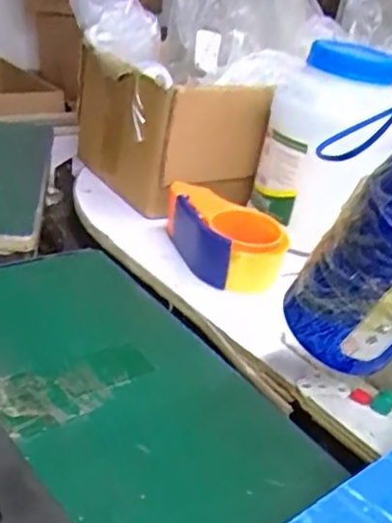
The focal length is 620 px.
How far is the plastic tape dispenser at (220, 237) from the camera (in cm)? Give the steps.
Opposite edges: (167, 218), (281, 268)
Actual size ≈ 13.3 cm
Size in pixels = √((281 - 167)² + (268 - 218)²) = 124 px
Distance = focal length · actual size / size in pixels = 620 · 13.3 / 124 = 66.5 cm
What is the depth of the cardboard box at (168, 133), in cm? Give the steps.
Opposite edges: (78, 121), (258, 162)
Actual size ≈ 23.1 cm
Size in pixels = √((258 - 78)² + (162 - 121)²) = 185 px
Distance = focal length · actual size / size in pixels = 620 · 23.1 / 185 = 77.4 cm
